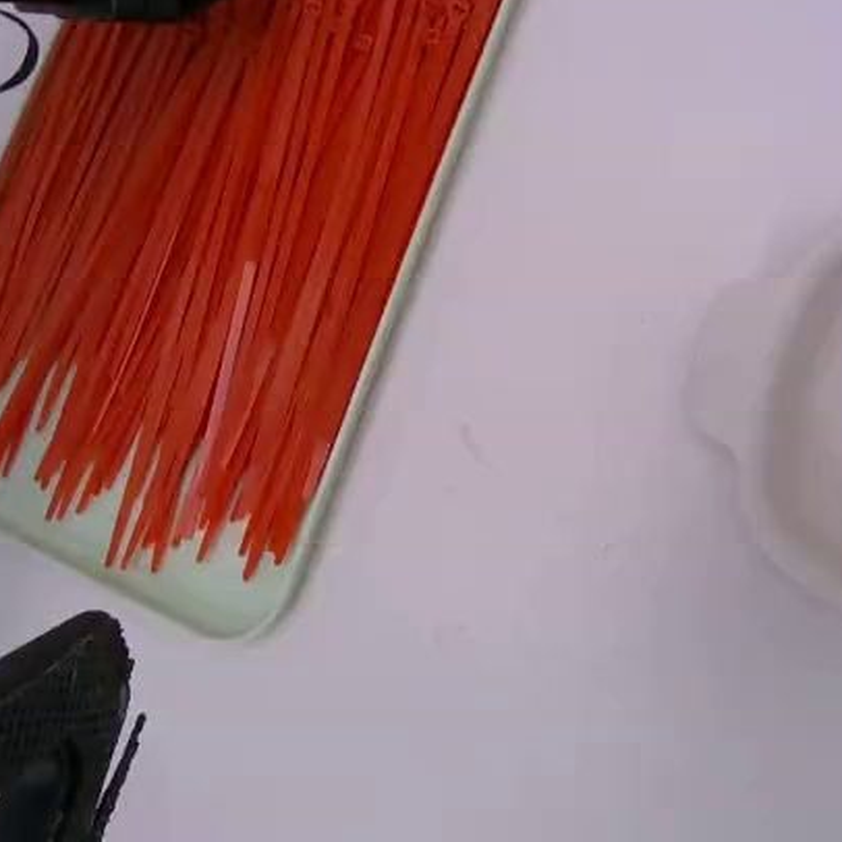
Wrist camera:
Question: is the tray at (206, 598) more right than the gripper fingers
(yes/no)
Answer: No

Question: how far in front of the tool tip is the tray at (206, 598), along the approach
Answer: Roughly 21 cm.

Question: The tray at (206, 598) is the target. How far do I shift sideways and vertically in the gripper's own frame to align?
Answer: Left: 14 cm / down: 19 cm.

